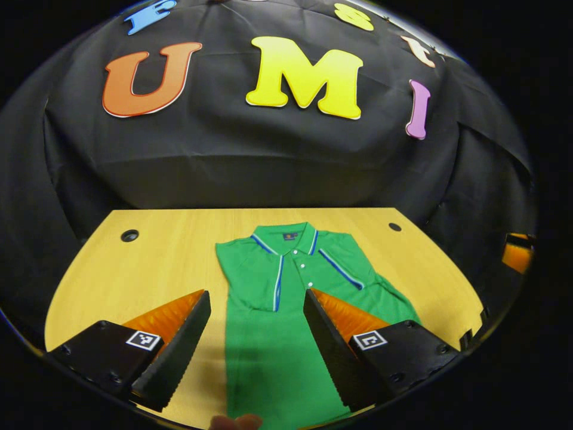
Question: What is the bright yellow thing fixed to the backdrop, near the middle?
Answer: It is a large decorative letter M.

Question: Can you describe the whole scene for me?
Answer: A green garment with a striped collar lies on a light wood-look tabletop, with two dark gripper fingers with orange parts reaching in from the near edge. Behind the table hangs a black backdrop decorated with colourful letters. The view is rounded, as if seen through a fisheye lens.

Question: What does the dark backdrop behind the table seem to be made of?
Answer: Black fabric

Question: Distance of the wooden table at (x=149, y=269) from the lens? [m]
Answer: 0.298 metres, roughly.

Question: Where along the depth axis is the green polo shirt at (x=268, y=334), counting from the camera? [m]
Answer: That's 0.234 metres.

